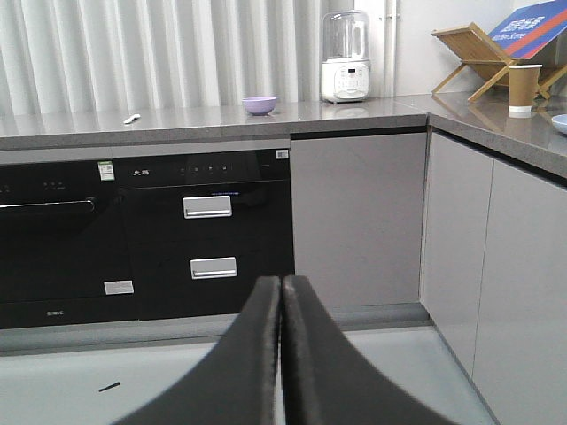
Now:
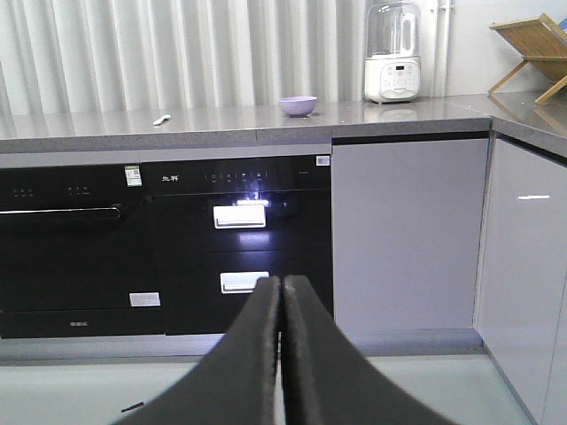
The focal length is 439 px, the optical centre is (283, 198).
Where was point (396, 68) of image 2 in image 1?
[348, 71]
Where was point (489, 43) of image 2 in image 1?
[432, 48]
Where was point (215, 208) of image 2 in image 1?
[184, 199]
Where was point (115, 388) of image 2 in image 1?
[92, 371]
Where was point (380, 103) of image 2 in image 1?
[335, 102]
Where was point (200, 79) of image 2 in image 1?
[167, 80]
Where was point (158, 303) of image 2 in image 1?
[131, 290]
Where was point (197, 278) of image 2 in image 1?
[168, 266]
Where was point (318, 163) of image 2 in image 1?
[278, 156]
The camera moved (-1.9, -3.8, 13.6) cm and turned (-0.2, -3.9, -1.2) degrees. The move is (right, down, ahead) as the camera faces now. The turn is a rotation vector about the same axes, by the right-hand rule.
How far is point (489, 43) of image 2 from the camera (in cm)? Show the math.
Match in image 1: (432, 48)
Lens distortion: small
With the camera's turn undone = (432, 48) rotated by (0.2, 3.9, 1.2) degrees = (470, 46)
Shift in x = 470 - 489 = -19 px
Pixels from centre = 470 - 283 = 187 px
Depth = (focal length * move right - pixels from centre * move ahead) / shift = (439 * (-1.9) - 187 * 13.6) / (-19) = (-834.1 - 2543.2) / (-19) = -3377.3 / (-19) = 177.8 cm
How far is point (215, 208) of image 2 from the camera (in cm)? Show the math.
Match in image 1: (184, 199)
Lens distortion: small
With the camera's turn undone = (184, 199) rotated by (0.2, 3.9, 1.2) degrees = (215, 196)
Shift in y = 196 - 208 = -12 px
Pixels from centre = 196 - 198 = -2 px
Depth = (focal length * move down - pixels from centre * move ahead) / shift = (439 * (-3.8) - (-2) * 13.6) / (-12) = (-1668.2 - (-27.2)) / (-12) = -1641 / (-12) = 136.8 cm
